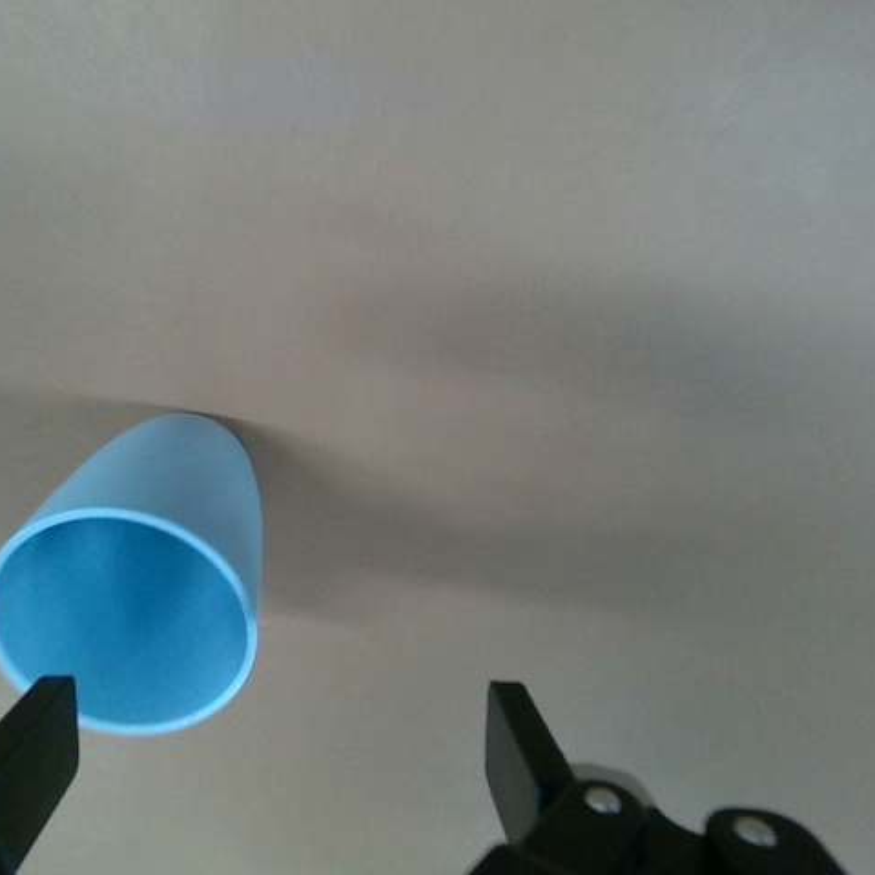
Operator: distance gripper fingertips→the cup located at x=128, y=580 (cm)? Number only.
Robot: 12.4
